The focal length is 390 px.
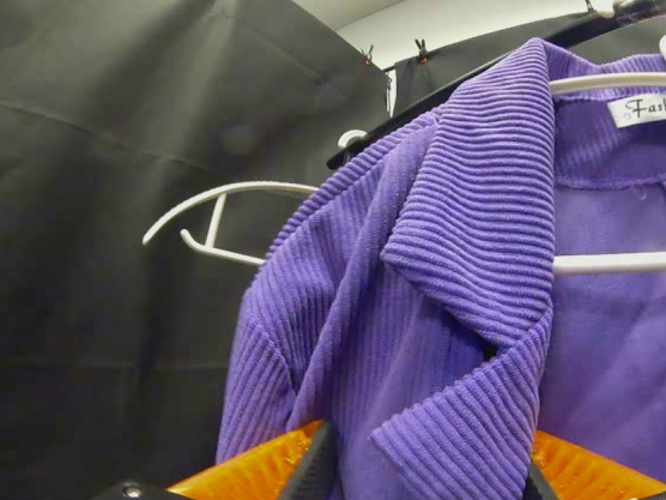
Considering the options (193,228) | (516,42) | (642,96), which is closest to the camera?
(642,96)

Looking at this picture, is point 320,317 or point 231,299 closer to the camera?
point 320,317

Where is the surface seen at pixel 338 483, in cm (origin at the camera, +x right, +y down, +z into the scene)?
(-0.3, 9.4, 11.4)

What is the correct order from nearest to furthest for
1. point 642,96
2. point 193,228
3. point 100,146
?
point 642,96, point 100,146, point 193,228

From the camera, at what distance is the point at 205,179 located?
0.660m

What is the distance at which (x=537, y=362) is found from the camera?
0.087 m

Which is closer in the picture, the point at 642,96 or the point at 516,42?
the point at 642,96

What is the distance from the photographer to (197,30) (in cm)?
63.0

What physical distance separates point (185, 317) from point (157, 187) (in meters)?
0.245

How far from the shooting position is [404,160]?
12.5 cm

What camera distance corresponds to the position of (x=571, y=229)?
12.9 cm

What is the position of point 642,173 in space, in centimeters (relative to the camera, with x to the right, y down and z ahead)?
(12.8, -3.8, 12.0)

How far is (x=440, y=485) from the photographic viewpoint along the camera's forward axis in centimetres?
7.7

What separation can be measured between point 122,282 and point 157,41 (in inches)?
19.18

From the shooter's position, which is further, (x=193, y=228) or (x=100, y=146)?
(x=193, y=228)

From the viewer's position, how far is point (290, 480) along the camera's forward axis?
0.087m

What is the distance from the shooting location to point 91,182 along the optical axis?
0.507 meters

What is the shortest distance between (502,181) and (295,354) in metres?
0.096

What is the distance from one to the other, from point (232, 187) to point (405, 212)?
26.8 centimetres

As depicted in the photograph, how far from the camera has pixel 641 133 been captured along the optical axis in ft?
0.384

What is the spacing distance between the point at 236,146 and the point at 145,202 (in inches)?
8.96

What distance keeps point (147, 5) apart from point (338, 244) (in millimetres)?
759

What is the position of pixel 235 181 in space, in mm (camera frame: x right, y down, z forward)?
(-191, -144, 708)
